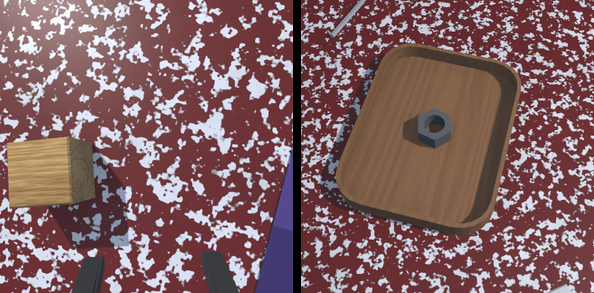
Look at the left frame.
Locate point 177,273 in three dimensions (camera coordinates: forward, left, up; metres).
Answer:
(0.231, -0.025, -0.104)

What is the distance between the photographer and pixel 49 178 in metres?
0.205

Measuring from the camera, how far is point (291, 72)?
0.227 metres

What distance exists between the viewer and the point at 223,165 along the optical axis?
231mm

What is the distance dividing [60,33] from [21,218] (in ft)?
0.558

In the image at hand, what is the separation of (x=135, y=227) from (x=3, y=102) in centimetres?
16.6

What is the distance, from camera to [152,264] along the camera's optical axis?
0.235 metres

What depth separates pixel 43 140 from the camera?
20.8 centimetres

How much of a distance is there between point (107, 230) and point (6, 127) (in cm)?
13.2

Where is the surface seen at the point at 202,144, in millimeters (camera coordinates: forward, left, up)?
(235, -47, 1)

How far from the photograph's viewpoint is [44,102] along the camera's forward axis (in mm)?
263

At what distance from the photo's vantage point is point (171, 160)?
0.239 meters

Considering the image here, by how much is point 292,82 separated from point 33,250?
0.862ft

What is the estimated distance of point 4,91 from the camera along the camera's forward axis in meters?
0.271

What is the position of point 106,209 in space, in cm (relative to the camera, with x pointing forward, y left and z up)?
(24.5, 3.4, -5.4)

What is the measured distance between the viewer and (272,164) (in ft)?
0.736
